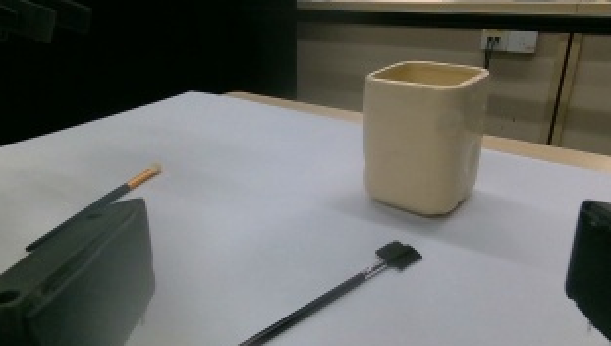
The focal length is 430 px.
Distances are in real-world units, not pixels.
A straight line from the spot at pixel (452, 59) to the spot at pixel (448, 6) would be 0.2 m long.
A straight line from the spot at pixel (333, 101) to the spot at pixel (562, 67) would be 0.9 m long.
A straight line from the spot at pixel (283, 138) to the spot at pixel (244, 315) would be 0.3 m long.
From the viewpoint of this photo, the spot at pixel (333, 101) is 1.9 m away.
